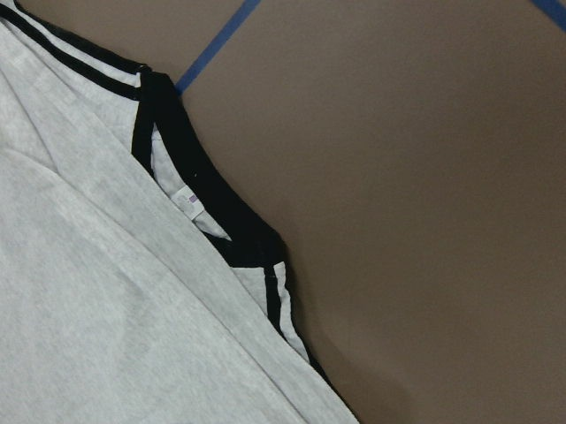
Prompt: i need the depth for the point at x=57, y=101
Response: The camera is 36.5 centimeters from the point at x=57, y=101.

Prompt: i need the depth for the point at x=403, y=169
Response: The camera is 27.6 centimeters from the point at x=403, y=169.

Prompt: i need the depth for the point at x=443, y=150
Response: The camera is 26.7 centimeters from the point at x=443, y=150.

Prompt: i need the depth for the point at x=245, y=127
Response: The camera is 31.1 centimeters from the point at x=245, y=127.

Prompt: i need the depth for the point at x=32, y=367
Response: The camera is 38.9 centimeters from the point at x=32, y=367.

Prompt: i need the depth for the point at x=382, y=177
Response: The camera is 28.1 centimeters from the point at x=382, y=177.

